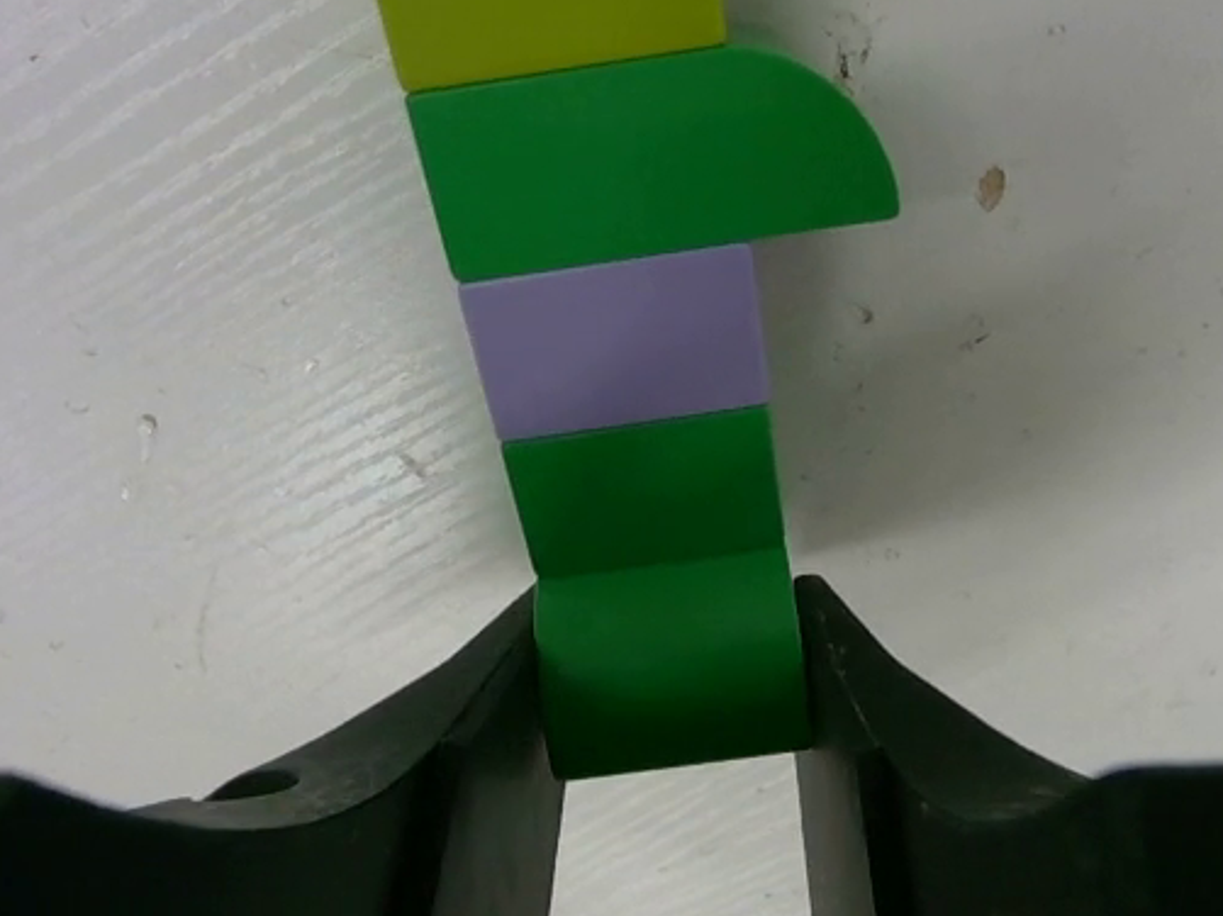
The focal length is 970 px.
Question: Discarding the one that sits lower in the picture, which of the purple lego at (593, 347) or the green curved brick at (700, 149) is kept?
Answer: the green curved brick

Question: If pixel rows were numbered from the bottom of the photo upward, which of the purple lego at (593, 347) or the green curved brick at (700, 149) would sit on a higher-numbered row?
Answer: the green curved brick

